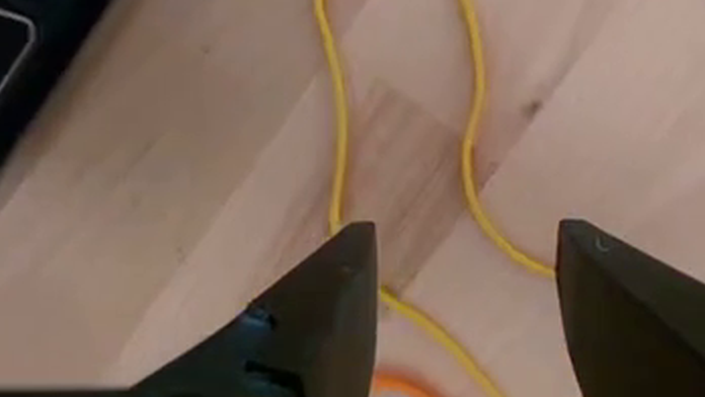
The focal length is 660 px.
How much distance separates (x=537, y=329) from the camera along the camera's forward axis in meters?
0.16

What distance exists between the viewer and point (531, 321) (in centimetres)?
15.6

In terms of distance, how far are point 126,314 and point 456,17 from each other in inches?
4.19

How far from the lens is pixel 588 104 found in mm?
148

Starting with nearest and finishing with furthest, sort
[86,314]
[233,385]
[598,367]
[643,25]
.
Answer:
1. [233,385]
2. [598,367]
3. [643,25]
4. [86,314]

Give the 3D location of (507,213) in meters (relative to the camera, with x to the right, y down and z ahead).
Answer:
(0.036, 0.003, 0.153)

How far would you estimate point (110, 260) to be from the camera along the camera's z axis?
0.17 meters

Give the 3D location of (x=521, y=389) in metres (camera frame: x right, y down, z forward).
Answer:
(0.041, 0.045, 0.158)

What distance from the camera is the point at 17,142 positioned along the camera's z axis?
163mm

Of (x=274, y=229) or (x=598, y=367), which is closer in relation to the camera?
(x=598, y=367)

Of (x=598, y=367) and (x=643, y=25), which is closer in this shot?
(x=598, y=367)

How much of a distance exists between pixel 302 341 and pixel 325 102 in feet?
0.30

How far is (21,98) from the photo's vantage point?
15.5cm

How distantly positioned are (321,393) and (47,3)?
120 millimetres

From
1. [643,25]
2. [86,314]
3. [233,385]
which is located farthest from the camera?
[86,314]

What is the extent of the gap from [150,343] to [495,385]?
0.08 m

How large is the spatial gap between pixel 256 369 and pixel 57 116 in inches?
4.77

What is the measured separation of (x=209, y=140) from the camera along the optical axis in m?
0.16

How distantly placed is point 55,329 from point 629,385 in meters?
0.14

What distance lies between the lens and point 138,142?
0.525ft

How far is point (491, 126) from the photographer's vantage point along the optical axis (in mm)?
151

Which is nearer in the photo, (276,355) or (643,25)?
(276,355)

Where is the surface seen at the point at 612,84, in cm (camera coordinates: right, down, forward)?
(6.0, -2.6, 14.7)
